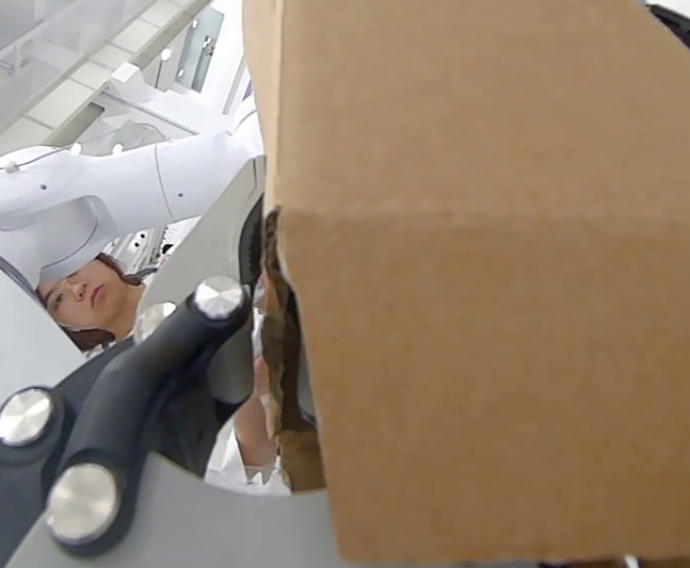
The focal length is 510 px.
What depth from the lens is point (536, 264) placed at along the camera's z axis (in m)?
0.064

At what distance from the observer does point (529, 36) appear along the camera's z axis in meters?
0.093

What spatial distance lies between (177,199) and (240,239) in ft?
1.543

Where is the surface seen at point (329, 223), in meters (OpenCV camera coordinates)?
(-0.002, -0.008, 0.062)

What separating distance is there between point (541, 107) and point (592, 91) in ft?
0.041

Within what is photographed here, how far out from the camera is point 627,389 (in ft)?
0.212

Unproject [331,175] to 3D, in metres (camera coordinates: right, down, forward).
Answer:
(-0.002, -0.015, 0.066)

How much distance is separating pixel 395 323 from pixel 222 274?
0.138 ft

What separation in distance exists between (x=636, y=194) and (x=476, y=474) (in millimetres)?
42

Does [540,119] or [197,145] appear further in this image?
[197,145]

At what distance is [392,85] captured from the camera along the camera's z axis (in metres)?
0.080

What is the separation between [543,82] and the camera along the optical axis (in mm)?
85

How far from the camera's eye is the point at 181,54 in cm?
547.9

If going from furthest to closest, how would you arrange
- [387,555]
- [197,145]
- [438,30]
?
[197,145]
[438,30]
[387,555]

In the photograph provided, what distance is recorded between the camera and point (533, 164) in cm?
7.1

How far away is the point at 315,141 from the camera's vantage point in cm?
7.0

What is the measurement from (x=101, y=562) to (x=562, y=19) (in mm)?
117

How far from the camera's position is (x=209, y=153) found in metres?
0.528

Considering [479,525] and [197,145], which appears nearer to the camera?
[479,525]

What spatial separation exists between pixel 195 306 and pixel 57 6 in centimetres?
577.5

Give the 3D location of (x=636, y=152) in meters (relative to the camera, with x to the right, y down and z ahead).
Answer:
(0.044, -0.020, 0.076)

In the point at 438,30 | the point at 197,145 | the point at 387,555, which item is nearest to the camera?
the point at 387,555

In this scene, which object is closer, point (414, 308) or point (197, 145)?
point (414, 308)
